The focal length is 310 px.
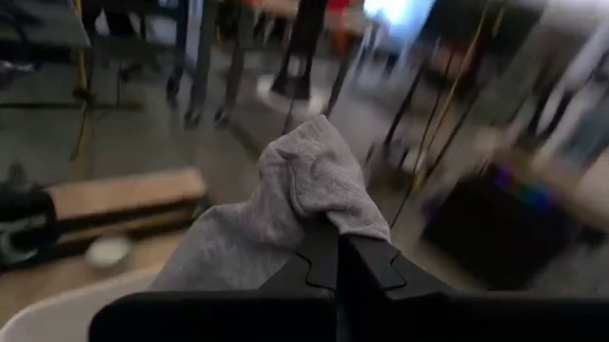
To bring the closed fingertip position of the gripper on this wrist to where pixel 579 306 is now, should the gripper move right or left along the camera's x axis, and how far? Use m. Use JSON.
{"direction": "right", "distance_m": 0.020}

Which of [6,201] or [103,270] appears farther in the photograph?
[103,270]

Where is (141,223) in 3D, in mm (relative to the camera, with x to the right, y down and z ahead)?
(-306, 94, 571)

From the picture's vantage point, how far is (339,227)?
9.0 centimetres

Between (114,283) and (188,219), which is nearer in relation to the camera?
(114,283)

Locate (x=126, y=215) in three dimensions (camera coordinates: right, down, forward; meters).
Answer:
(-0.336, 0.079, 0.573)

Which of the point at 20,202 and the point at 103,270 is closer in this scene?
the point at 20,202

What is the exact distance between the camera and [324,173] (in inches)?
4.24

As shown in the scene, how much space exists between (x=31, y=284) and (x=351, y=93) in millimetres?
3346

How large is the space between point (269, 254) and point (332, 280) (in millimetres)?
51

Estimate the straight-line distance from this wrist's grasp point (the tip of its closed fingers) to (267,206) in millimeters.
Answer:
25

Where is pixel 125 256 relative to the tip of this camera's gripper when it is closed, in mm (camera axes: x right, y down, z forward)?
(-312, 121, 401)

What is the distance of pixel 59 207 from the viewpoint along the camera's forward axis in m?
0.538

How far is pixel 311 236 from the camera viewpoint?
8.5 centimetres

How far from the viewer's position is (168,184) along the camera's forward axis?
67.8 centimetres

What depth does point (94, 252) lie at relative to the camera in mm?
496

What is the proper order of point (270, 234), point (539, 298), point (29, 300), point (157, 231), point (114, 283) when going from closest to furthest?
1. point (539, 298)
2. point (270, 234)
3. point (114, 283)
4. point (29, 300)
5. point (157, 231)

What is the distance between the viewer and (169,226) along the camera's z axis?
0.591 metres

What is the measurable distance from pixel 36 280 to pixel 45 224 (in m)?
0.222

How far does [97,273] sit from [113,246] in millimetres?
48

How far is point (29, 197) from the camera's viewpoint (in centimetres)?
28.6

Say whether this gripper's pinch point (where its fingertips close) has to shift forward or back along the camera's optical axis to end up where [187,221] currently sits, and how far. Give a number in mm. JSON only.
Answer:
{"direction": "forward", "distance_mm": 505}

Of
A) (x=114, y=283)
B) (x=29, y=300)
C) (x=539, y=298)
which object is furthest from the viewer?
(x=29, y=300)

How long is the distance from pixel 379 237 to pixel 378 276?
0.022 metres

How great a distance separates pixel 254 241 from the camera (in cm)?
11.1

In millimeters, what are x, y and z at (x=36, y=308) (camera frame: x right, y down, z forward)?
(-202, 102, 230)

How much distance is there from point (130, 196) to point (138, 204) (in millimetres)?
30
